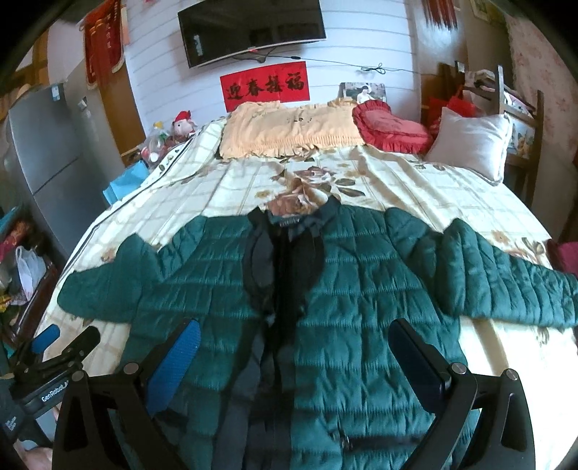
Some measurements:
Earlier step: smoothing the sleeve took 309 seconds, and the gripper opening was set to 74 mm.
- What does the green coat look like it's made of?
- It seems to be made of a quilted, padded synthetic fabric.
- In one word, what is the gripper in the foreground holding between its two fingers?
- Nothing
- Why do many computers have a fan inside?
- The fan moves air through the computer to keep its parts from overheating.
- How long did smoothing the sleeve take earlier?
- 309 seconds
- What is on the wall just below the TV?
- A red banner with black Chinese characters is on the wall below the TV.
- Tell me the distance from the viewpoint to the jacket at (x=346, y=289). Measure in centimetres.
- 26.9 cm
